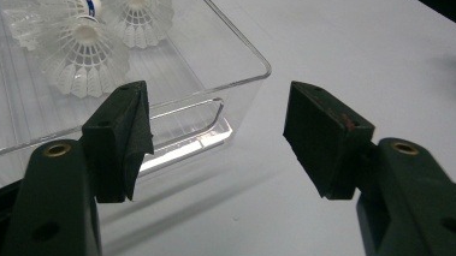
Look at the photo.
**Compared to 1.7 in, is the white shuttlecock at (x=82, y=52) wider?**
Yes

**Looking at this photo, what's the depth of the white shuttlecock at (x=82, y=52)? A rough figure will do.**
About 9 in.

